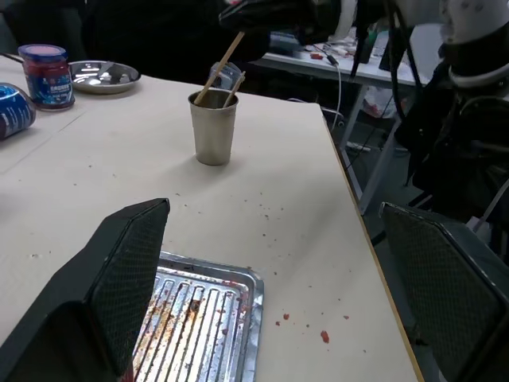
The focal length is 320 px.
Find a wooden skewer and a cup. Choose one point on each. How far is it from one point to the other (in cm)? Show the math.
Wooden skewer: pixel (200, 95), depth ≈ 41.2 cm
Cup: pixel (212, 119), depth ≈ 38.8 cm
Gap across the image ≈ 4.1 cm
Depth gap = 41.2 - 38.8 = 2.4 cm
Straight-line distance = √(gap across the image² + depth gap²) = √(4.1² + 2.4²) = 4.8 cm
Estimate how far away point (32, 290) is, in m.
0.230
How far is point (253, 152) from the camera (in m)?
0.463
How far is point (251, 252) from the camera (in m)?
0.296
